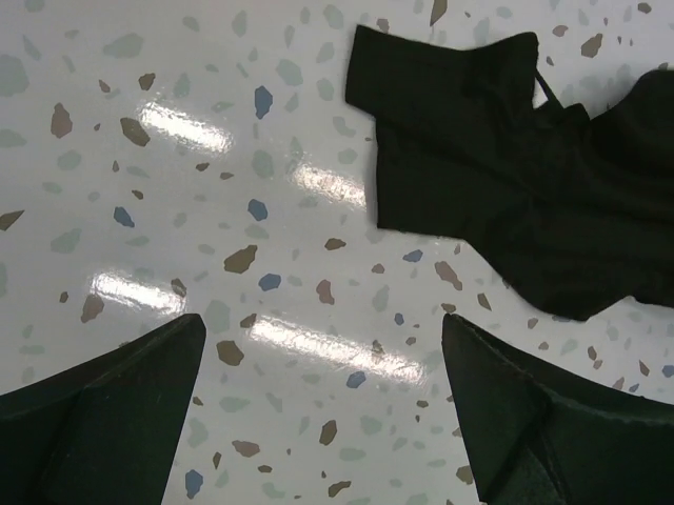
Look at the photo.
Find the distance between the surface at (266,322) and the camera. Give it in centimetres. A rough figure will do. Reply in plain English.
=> The distance between the camera and the surface at (266,322) comes out to 29 cm.
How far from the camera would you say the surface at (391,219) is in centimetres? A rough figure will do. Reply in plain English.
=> By my estimate, the surface at (391,219) is 30 cm from the camera.
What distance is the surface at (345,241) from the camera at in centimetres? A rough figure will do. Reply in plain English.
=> The range from the camera to the surface at (345,241) is 30 cm.
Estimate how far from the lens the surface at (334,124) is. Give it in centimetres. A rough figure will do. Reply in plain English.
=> Measured from the camera, the surface at (334,124) is 29 cm away.
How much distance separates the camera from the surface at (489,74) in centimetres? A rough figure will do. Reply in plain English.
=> The camera sees the surface at (489,74) at a depth of 30 cm.
